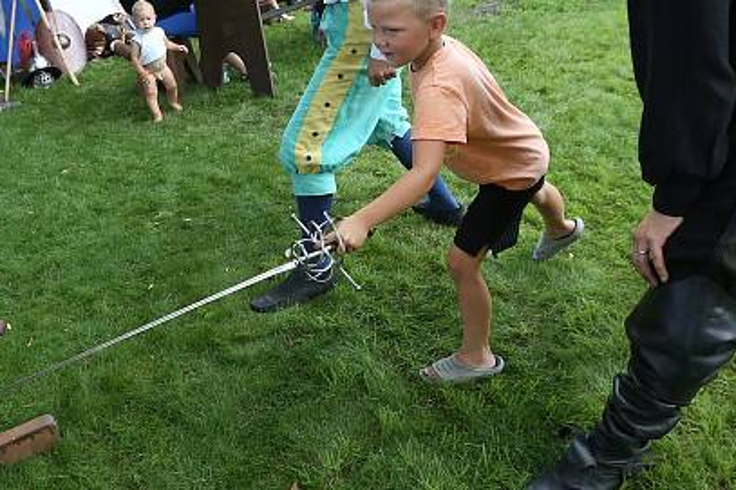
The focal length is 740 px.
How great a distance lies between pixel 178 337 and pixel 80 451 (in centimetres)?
66

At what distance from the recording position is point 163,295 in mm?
3472

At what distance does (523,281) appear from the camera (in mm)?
3239

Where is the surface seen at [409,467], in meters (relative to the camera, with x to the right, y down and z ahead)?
(0.11, 0.67, 2.40)

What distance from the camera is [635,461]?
222 cm

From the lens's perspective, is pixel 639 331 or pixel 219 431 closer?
pixel 639 331

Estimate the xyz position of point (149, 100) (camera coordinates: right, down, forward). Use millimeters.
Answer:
(-1807, -1192, 5875)

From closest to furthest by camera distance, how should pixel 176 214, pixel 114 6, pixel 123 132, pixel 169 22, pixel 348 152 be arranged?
pixel 348 152 < pixel 176 214 < pixel 123 132 < pixel 169 22 < pixel 114 6

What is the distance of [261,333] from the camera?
309cm

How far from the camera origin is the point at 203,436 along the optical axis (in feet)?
8.55

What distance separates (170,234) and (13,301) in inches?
35.2

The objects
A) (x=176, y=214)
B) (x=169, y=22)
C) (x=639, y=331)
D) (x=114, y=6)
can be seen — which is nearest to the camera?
(x=639, y=331)

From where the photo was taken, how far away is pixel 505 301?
3.14 m

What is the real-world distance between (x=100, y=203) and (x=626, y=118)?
330cm

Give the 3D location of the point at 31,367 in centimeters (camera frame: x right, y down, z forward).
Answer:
(-142, 52, 304)

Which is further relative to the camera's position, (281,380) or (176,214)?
(176,214)

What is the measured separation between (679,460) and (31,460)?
6.75 feet

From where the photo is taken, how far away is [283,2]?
27.3 feet

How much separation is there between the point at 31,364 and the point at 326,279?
4.28 ft

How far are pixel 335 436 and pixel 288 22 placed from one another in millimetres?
6861

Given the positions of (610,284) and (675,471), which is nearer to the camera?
(675,471)

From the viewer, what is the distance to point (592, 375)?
8.92ft

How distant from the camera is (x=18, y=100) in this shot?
715 centimetres
